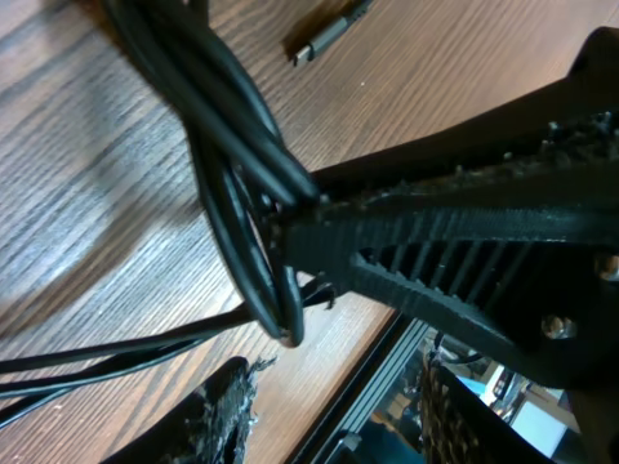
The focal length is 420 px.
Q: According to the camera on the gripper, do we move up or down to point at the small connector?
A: Up.
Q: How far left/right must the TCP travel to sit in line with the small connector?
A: Left: 0.3 centimeters.
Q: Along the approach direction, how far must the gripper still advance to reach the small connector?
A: 12.6 centimeters.
